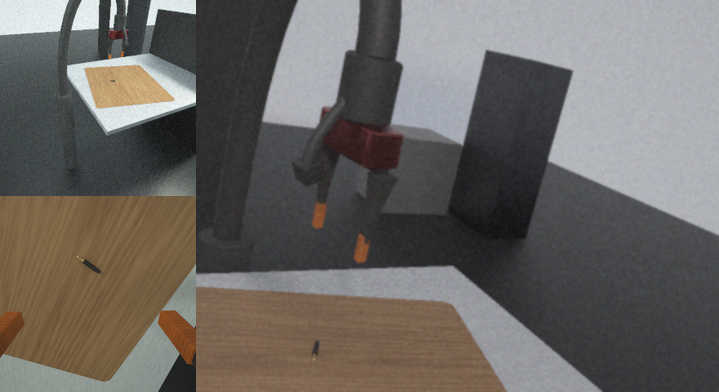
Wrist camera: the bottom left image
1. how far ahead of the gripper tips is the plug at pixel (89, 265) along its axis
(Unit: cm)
Ignoring sideways offset, the plug at pixel (89, 265) is ahead of the fingertips along the tool axis by 14.9 centimeters.
